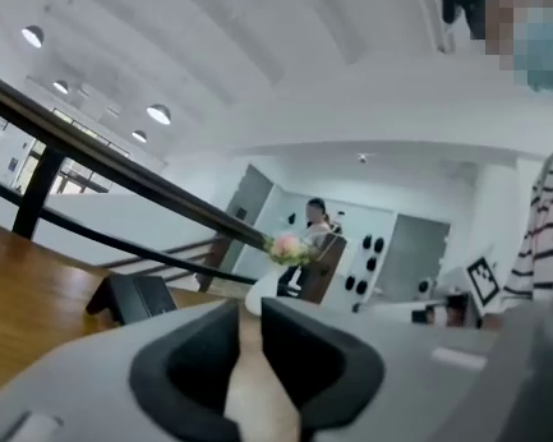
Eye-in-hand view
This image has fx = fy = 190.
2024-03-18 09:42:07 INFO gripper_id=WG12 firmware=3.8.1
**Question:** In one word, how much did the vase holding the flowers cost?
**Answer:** Unknown; the photo can't tell.

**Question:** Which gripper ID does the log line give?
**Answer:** The log line gives the gripper ID as WG12.

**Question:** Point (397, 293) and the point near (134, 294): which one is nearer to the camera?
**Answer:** Closer: the point near (134, 294)

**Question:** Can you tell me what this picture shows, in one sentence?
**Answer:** A tilted view from a gripper shows a bright white room with a dark railing, a vase of flowers on a table, and people in the background and at the right edge.

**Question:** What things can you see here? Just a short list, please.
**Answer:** Gripper jaws, flowers, white vase, railing, ceiling lamps, people, framed picture.

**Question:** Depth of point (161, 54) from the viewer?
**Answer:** Looks like 2.84m.

